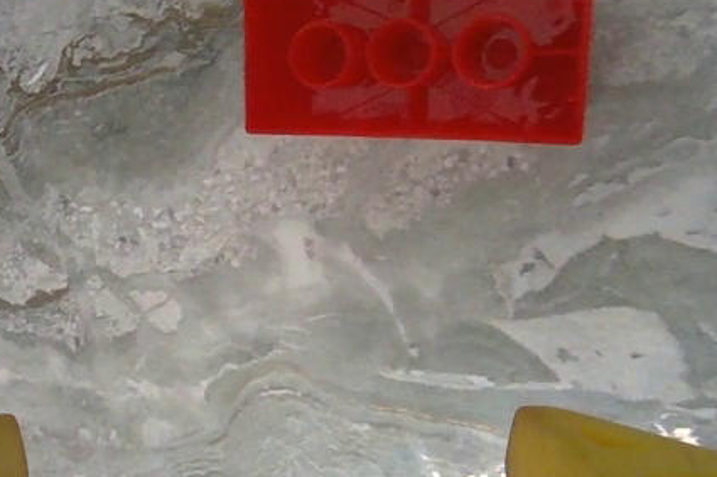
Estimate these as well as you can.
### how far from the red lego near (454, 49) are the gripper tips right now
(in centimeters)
7.5 centimetres

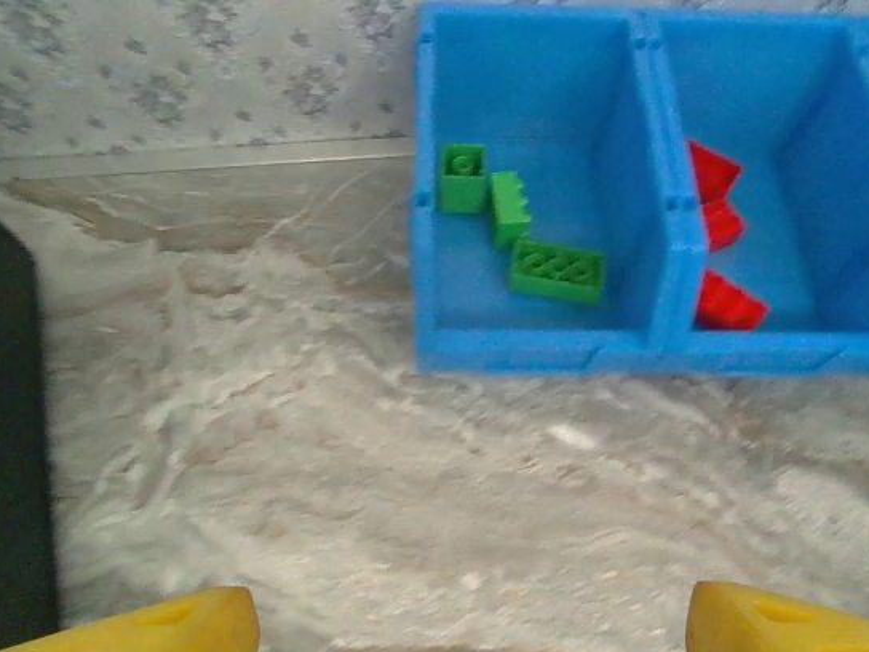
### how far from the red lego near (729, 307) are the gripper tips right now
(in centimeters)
39.6 centimetres

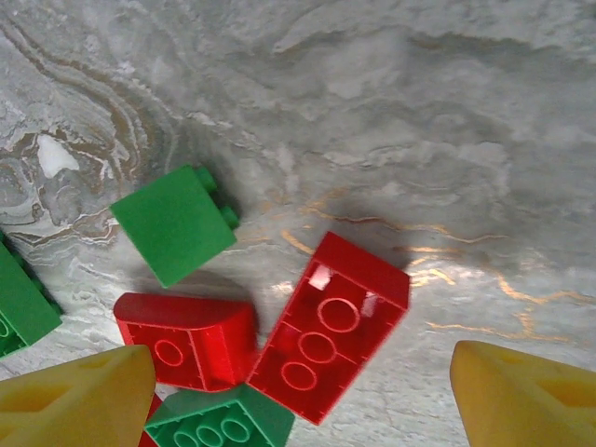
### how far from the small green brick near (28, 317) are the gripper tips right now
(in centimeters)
15.8 centimetres

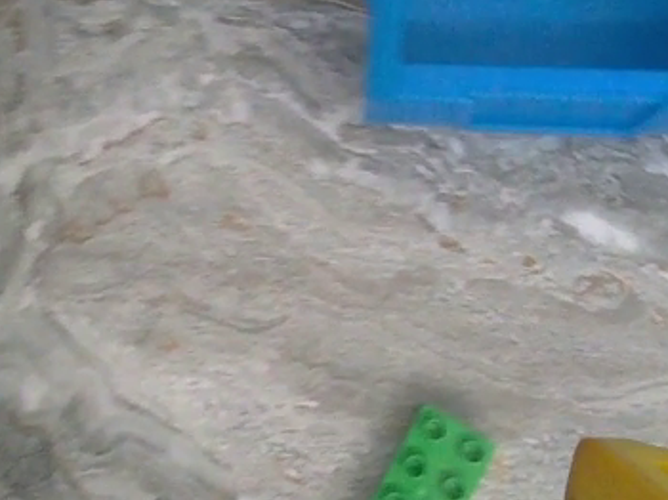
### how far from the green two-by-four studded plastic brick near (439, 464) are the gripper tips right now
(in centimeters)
22.4 centimetres

